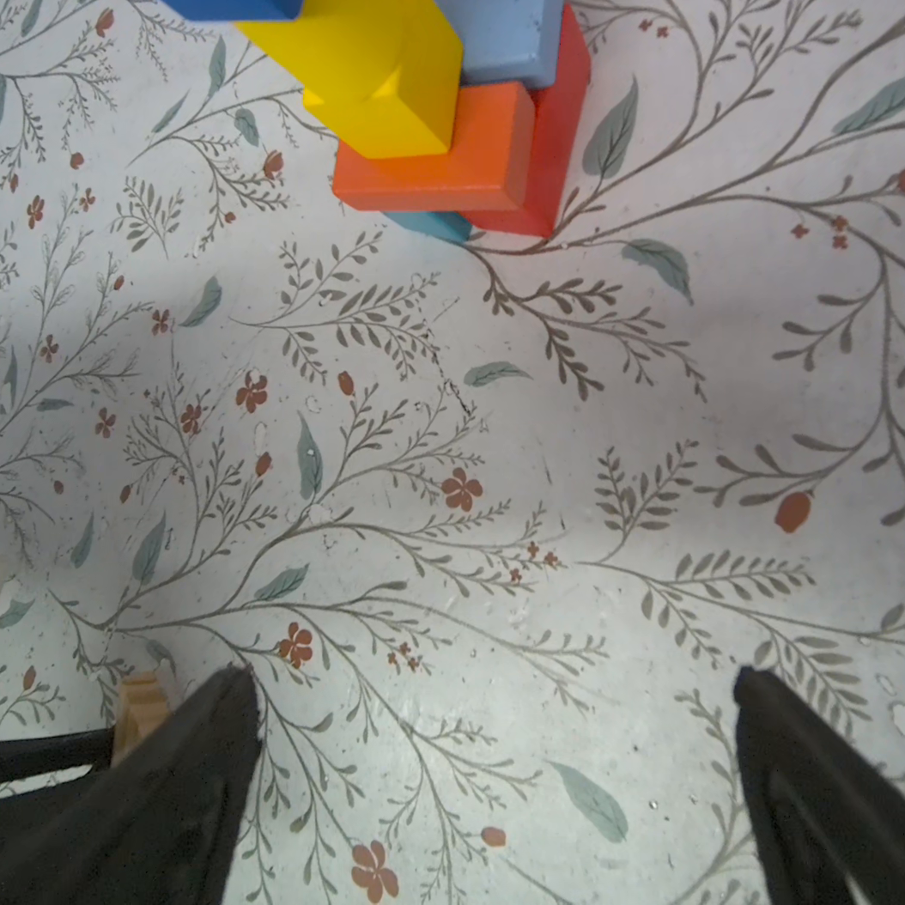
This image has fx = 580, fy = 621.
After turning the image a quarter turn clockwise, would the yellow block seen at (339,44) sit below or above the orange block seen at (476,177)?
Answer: above
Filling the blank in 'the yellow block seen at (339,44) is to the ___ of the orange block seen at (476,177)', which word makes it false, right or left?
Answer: right
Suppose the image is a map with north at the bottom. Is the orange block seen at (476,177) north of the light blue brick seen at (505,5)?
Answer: yes
